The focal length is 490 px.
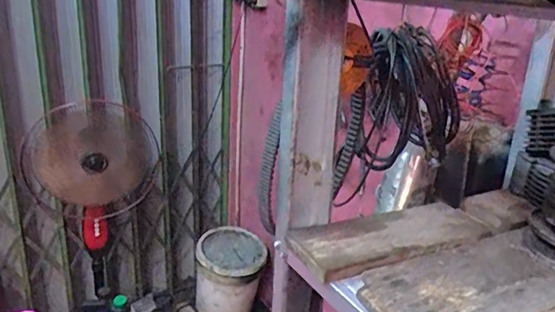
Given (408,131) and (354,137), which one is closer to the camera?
(408,131)

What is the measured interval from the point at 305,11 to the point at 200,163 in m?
1.511

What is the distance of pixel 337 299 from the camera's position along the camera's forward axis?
0.606 m

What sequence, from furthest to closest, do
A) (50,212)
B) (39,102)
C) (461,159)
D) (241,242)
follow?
(241,242) > (50,212) > (39,102) > (461,159)

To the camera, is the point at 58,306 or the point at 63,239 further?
the point at 58,306

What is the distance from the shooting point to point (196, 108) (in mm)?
1935

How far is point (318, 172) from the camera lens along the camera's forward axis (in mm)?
712

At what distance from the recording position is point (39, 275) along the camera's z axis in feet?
6.355

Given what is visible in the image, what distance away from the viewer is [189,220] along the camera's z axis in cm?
215.3

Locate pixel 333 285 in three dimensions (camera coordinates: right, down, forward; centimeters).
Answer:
(6.9, 16.2, 61.0)

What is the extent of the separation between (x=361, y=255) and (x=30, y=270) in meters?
1.703

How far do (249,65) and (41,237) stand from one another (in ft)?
3.334

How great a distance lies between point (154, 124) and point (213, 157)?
311 mm

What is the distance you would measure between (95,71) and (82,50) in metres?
0.107

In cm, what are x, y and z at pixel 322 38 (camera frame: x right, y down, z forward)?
(5.8, -15.3, 63.4)

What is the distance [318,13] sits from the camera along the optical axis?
61.6 centimetres

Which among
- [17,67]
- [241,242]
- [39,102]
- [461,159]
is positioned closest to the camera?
[461,159]

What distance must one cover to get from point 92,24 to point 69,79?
201mm

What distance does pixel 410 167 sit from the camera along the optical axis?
0.984 metres

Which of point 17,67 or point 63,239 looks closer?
point 17,67

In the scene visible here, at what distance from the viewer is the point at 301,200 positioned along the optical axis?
0.705 meters

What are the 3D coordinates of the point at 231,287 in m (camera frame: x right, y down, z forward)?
(-0.183, 0.522, 1.941)

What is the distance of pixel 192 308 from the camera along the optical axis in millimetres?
2064
